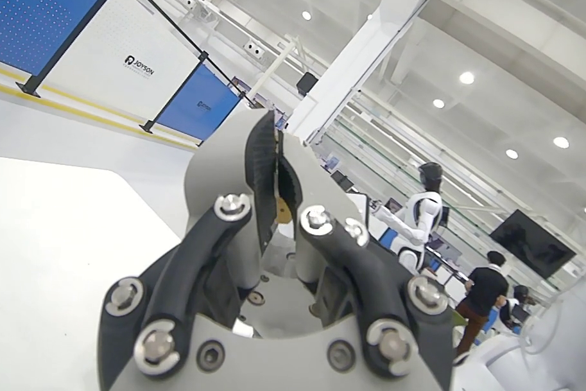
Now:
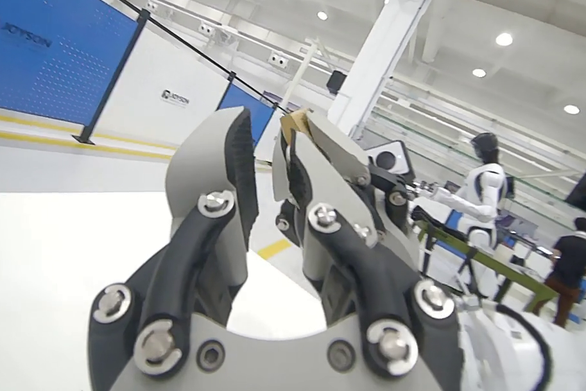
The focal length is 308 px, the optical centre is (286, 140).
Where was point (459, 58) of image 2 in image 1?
[423, 86]
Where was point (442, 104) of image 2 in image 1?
[400, 125]
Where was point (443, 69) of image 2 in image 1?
[408, 93]
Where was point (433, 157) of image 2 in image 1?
[382, 173]
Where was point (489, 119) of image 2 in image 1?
[438, 148]
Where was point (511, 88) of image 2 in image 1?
[464, 124]
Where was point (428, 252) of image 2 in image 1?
hidden
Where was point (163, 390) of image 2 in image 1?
on the gripper
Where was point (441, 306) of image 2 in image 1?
on the gripper
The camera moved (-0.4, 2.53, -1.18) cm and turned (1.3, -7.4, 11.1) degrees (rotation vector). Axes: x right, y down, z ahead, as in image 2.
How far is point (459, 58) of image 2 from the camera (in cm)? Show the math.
Same point in image 1: (423, 86)
Lens distortion: small
Corrected for the turn = (423, 86) rotated by (-1.3, 7.4, -11.1) degrees = (459, 59)
Shift in y = 59 - 58 = 1 px, too small to triangulate
Estimated depth ~ 678.7 cm
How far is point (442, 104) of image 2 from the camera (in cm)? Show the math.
Same point in image 1: (400, 125)
Lens distortion: small
Corrected for the turn = (400, 125) rotated by (-1.3, 7.4, -11.1) degrees = (443, 104)
Shift in x = 443 - 442 = 1 px, too small to triangulate
Estimated depth ~ 714.4 cm
